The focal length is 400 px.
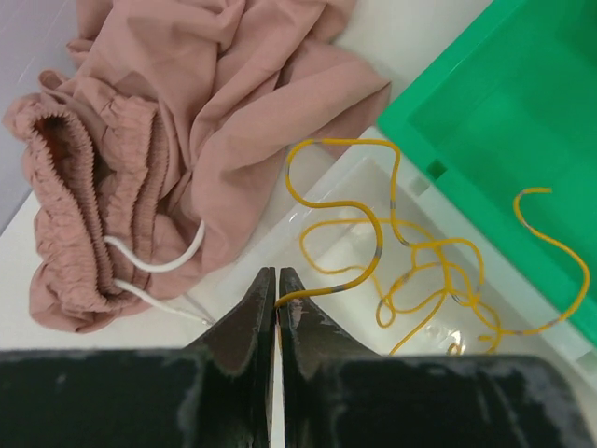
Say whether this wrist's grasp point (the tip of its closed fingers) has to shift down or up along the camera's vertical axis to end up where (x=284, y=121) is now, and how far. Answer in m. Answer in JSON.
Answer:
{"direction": "up", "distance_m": 0.077}

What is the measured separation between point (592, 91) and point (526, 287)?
124 millimetres

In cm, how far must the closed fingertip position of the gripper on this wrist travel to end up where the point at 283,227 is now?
5.6

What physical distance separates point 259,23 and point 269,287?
0.643 feet

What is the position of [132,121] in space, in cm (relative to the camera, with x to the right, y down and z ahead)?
(-11.4, -7.0, 27.1)

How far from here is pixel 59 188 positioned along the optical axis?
0.260 m

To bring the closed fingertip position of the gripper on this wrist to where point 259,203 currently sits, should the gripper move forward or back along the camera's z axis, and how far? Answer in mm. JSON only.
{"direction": "forward", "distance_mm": 111}

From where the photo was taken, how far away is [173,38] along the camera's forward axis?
0.249m

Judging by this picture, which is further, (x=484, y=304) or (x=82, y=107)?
(x=82, y=107)

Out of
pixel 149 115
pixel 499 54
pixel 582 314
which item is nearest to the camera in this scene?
pixel 582 314

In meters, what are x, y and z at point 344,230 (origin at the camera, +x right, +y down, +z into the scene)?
(0.030, 0.004, 0.263)

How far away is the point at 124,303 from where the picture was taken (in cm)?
29.8

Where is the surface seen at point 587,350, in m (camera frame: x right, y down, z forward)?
(0.103, 0.045, 0.147)

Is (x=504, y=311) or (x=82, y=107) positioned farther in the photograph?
(x=82, y=107)

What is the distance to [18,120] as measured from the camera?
24.9 centimetres

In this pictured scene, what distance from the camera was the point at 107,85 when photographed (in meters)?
0.278

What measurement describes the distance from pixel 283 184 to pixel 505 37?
157mm

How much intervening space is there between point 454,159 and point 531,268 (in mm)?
98

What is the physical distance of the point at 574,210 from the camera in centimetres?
21.3

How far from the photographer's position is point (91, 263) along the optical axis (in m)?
0.281

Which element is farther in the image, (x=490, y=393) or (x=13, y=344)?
(x=13, y=344)

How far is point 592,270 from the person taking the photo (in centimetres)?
20.9

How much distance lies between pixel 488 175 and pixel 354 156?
92mm

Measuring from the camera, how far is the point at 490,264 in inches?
6.40

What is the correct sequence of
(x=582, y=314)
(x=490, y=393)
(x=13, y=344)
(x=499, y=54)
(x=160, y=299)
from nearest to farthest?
(x=490, y=393) < (x=582, y=314) < (x=499, y=54) < (x=160, y=299) < (x=13, y=344)

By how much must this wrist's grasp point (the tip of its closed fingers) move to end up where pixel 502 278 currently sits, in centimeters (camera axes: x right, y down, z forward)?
(8.7, 0.2, 1.1)
